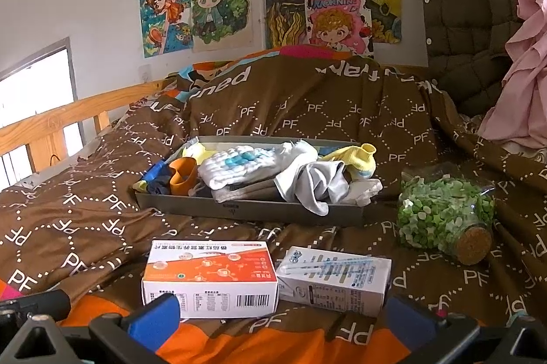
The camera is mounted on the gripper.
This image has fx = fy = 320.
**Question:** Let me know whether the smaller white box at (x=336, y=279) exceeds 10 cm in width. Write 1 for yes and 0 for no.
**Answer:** 0

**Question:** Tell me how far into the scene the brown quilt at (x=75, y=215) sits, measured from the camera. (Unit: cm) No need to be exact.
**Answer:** 38 cm

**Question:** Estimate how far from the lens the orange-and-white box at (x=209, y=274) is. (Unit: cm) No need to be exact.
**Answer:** 29 cm

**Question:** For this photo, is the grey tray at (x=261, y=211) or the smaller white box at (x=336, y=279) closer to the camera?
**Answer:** the smaller white box

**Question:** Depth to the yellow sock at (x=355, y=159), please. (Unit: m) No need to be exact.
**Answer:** 0.43 m

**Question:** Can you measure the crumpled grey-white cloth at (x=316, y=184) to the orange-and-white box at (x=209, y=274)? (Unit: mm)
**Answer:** 200 mm

